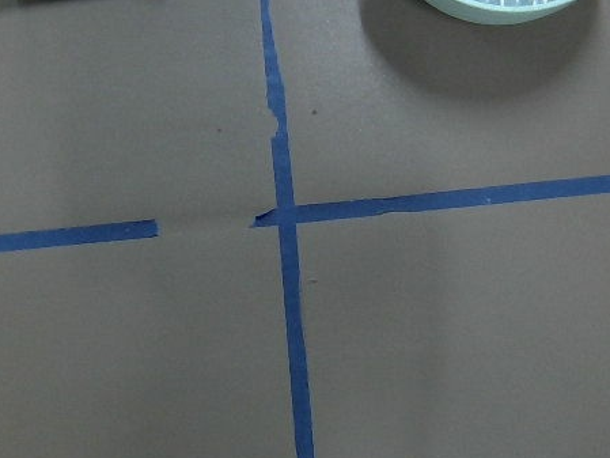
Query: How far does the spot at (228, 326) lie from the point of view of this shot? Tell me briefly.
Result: The distance between the lens and the spot at (228, 326) is 34.2 cm.
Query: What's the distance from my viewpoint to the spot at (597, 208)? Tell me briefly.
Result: From where the picture was taken, the spot at (597, 208) is about 34.1 cm away.
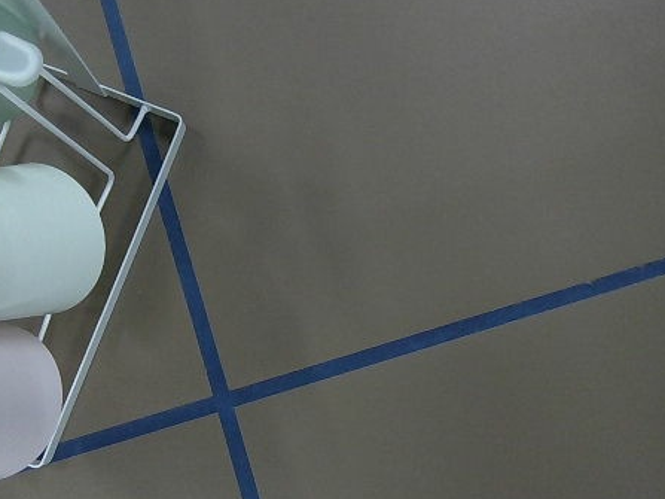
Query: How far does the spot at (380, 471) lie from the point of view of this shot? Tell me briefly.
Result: The distance between the lens and the spot at (380, 471) is 41.1 cm.
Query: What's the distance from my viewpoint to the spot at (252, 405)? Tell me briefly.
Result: From where the picture was taken, the spot at (252, 405) is about 41.5 cm away.
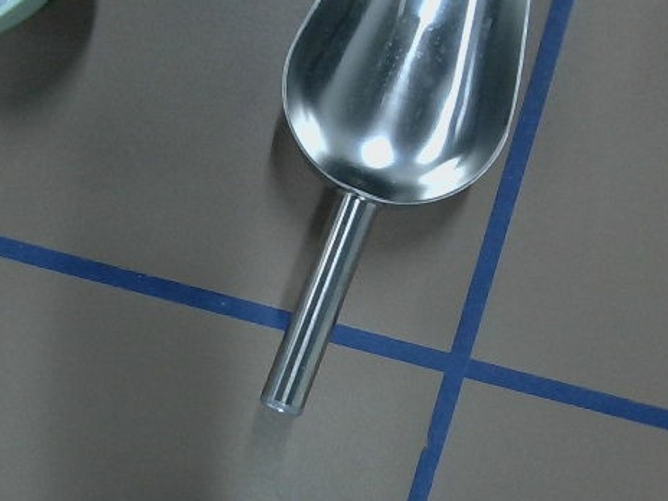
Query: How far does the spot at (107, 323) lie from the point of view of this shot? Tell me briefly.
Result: The distance between the lens and the spot at (107, 323) is 31.7 cm.
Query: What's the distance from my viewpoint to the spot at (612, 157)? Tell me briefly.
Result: From where the picture was taken, the spot at (612, 157) is about 32.4 cm away.
